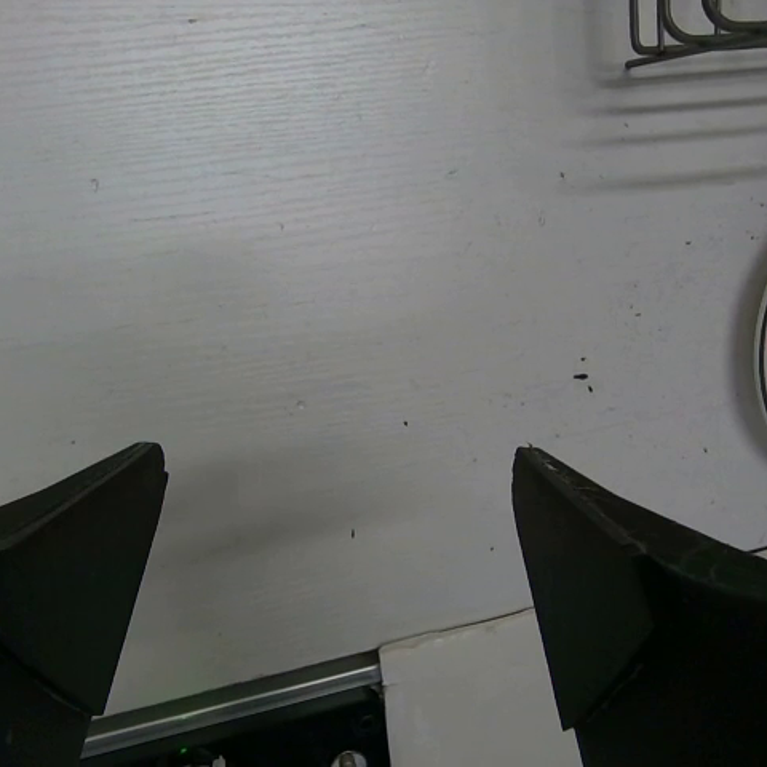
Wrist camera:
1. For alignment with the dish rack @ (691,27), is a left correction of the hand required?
no
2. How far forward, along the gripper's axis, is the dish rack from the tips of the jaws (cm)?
23.7 cm
